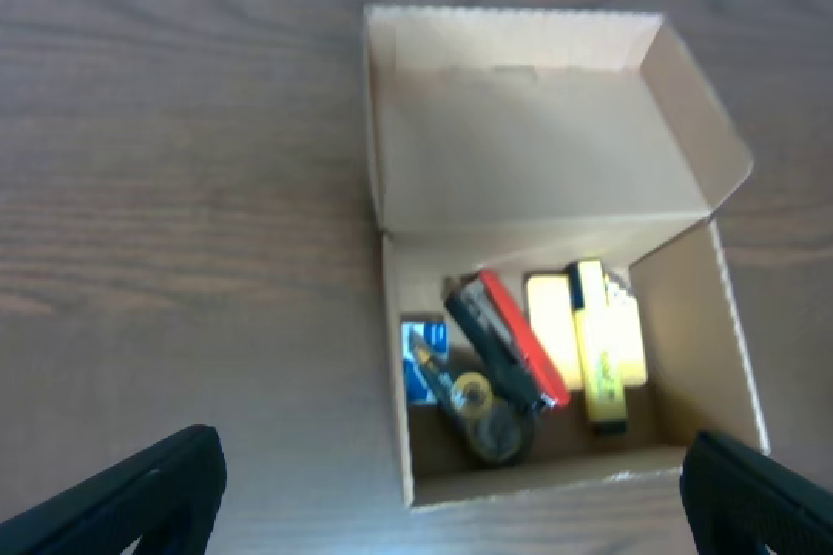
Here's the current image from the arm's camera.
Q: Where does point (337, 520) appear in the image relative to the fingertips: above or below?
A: Below
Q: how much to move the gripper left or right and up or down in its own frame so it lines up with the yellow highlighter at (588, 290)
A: Right: 0.094 metres and down: 0.084 metres
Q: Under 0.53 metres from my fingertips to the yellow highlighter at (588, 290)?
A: Yes
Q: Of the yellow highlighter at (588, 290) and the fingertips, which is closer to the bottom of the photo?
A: The fingertips
